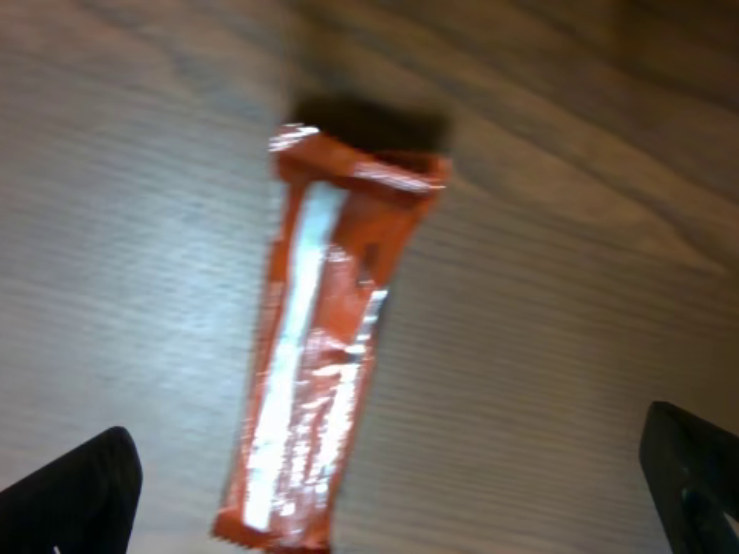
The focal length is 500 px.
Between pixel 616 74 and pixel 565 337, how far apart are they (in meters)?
0.098

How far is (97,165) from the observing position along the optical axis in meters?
0.157

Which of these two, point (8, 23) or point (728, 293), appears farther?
point (728, 293)

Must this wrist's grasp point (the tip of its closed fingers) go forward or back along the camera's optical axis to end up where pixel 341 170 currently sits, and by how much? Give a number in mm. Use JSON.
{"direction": "forward", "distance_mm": 49}

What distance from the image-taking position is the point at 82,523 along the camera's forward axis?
8.0cm

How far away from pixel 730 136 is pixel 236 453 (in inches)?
8.72

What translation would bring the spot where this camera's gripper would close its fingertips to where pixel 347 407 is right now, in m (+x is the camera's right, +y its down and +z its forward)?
(-0.009, 0.012, 0.082)

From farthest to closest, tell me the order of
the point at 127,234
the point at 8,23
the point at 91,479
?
1. the point at 127,234
2. the point at 8,23
3. the point at 91,479

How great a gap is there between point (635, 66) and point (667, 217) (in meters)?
0.056

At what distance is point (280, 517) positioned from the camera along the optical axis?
201 mm

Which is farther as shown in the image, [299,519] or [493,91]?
[299,519]

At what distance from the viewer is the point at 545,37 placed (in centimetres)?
15.0

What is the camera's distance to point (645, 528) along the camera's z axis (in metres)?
0.251

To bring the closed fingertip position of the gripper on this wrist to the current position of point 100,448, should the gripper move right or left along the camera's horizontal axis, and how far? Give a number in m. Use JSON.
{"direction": "left", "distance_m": 0.046}

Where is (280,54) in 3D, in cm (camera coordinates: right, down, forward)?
(-2.6, -6.6, 14.7)

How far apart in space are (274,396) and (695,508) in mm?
128

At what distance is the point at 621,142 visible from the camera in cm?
16.5

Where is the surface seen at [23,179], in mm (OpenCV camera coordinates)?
(-109, -31, 158)

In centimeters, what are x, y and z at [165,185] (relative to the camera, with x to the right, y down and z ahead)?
(-6.6, -3.0, 16.1)

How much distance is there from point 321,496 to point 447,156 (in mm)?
137

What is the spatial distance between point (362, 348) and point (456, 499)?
0.113 metres

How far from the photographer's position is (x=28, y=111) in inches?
5.88

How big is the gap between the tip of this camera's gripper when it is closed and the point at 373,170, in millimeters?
81

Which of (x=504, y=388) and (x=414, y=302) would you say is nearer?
(x=414, y=302)

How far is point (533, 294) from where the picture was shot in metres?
0.188

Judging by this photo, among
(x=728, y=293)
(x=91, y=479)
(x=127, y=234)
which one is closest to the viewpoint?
(x=91, y=479)

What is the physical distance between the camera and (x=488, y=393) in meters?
0.207
